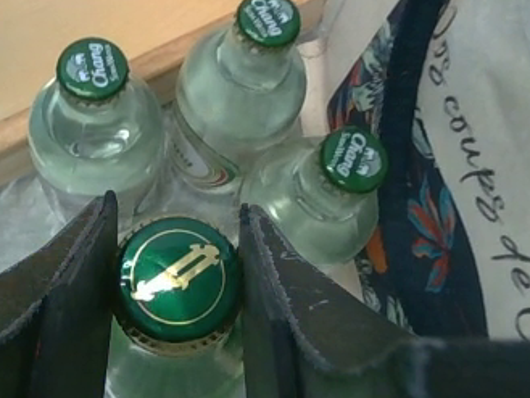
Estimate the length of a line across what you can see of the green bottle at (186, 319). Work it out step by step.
True size ≈ 1.5 cm
Edge pixels: (116, 319), (237, 319)
Size in the image = 237 - 116 = 121 px
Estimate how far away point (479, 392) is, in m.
0.032
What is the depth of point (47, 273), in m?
0.096
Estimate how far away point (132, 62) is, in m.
0.372
